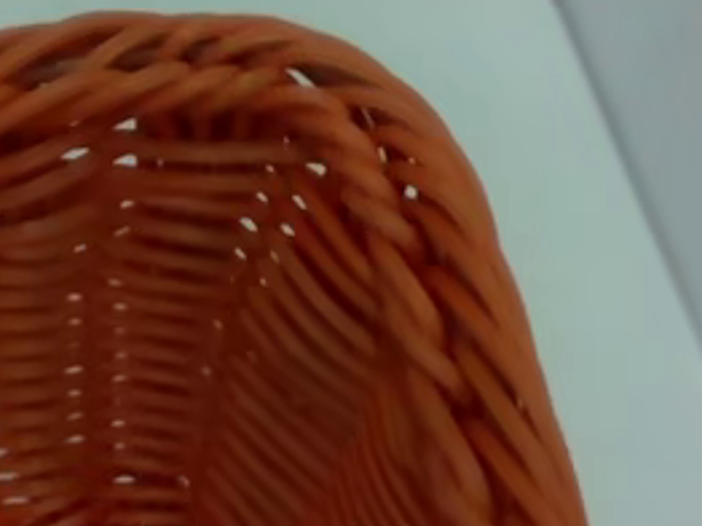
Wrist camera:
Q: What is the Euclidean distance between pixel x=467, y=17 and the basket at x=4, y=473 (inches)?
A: 9.9 inches
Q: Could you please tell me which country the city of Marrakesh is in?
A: Marrakesh is in Morocco.
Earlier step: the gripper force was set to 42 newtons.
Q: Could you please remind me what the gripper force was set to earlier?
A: 42 newtons
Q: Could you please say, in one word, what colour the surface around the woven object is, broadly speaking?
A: White
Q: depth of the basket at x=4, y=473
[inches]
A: 11.6 inches
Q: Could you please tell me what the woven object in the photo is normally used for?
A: Holding or carrying items
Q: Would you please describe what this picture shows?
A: The picture shows a close-up of part of an empty-looking, reddish-brown woven basket with a braided rim on a pale surface.
